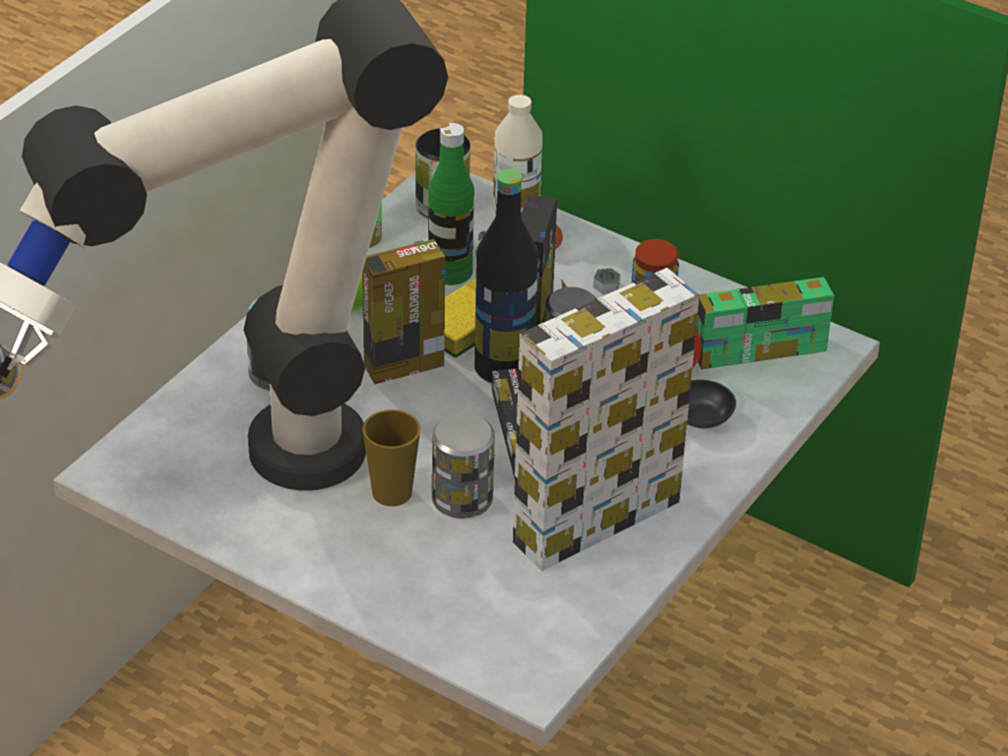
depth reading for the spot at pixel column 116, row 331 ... 11 ft.
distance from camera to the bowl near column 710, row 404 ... 11 ft.
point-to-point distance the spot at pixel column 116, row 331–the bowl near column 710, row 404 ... 3 ft.
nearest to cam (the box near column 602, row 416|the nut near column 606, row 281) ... The box.
